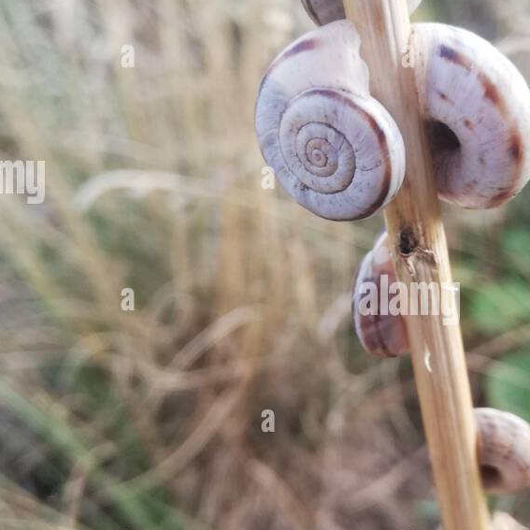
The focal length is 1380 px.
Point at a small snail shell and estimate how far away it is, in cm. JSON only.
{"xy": [327, 128], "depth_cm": 11.6}
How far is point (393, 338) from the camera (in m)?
0.15
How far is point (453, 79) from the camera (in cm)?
12.1
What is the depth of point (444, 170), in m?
0.13
